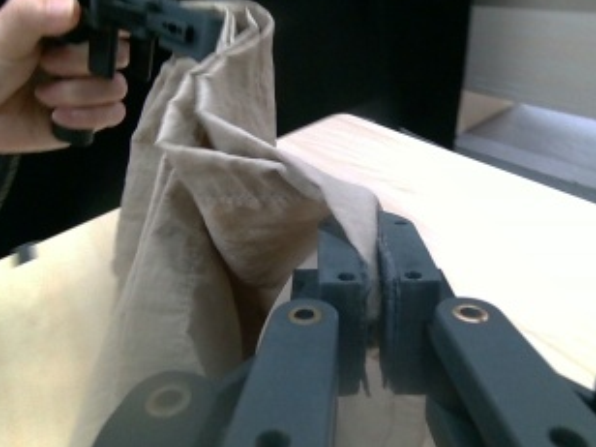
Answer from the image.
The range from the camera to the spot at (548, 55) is 141 centimetres.
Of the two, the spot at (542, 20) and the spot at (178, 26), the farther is the spot at (542, 20).
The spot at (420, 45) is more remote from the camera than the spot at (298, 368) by 135 centimetres.
